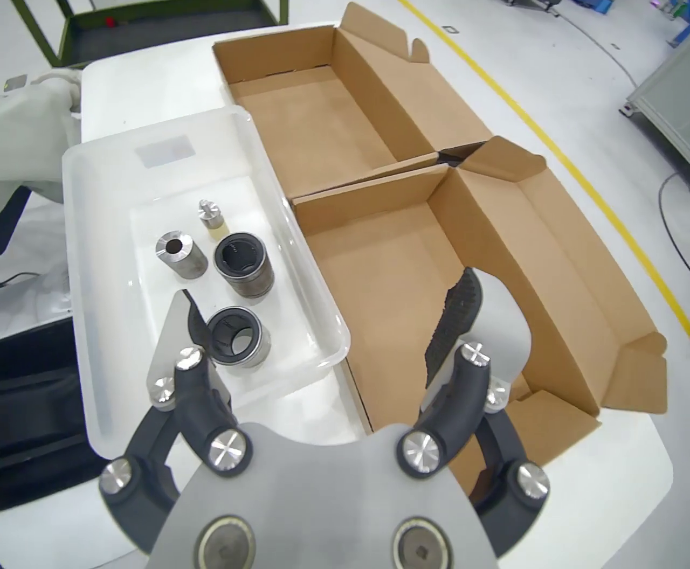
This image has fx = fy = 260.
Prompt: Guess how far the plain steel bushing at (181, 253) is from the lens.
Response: 26.4 centimetres

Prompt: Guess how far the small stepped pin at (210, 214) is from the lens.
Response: 28.9 centimetres

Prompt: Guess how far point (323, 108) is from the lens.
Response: 43.6 centimetres

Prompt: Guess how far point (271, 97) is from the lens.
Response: 43.5 centimetres

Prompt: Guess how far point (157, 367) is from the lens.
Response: 8.1 centimetres

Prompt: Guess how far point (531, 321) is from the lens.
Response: 28.3 centimetres

